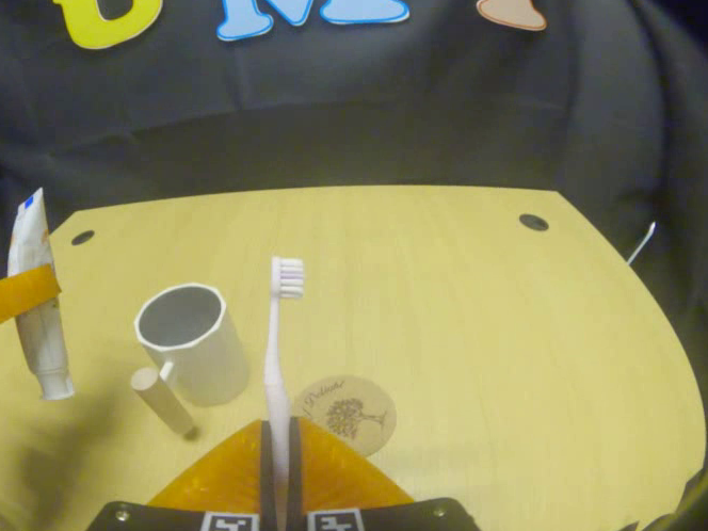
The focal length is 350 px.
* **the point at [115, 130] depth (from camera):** 59.1 cm.
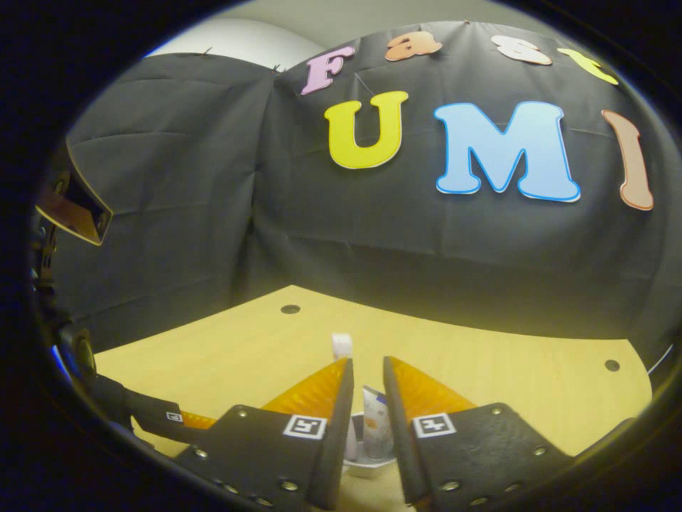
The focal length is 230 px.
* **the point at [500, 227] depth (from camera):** 42.4 cm.
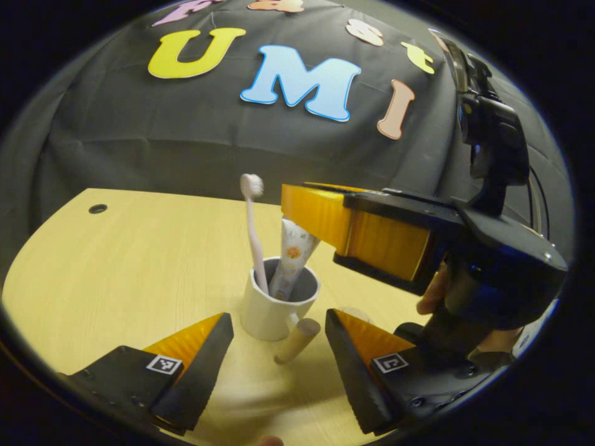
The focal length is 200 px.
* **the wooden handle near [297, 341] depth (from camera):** 14.7 cm.
